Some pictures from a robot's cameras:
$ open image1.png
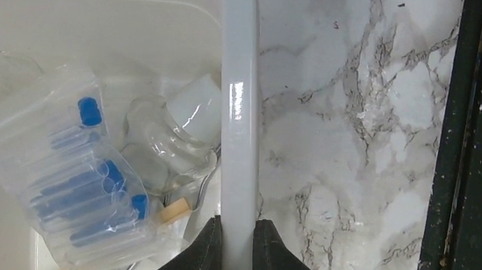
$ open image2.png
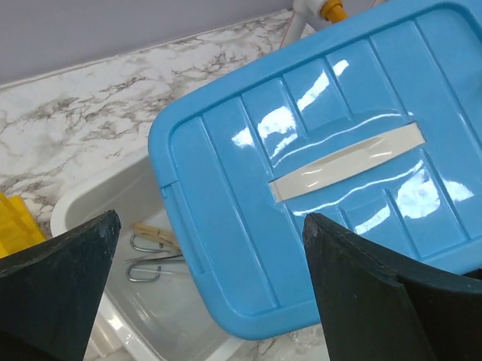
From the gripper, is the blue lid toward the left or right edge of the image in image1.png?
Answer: left
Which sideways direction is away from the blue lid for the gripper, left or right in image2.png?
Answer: left
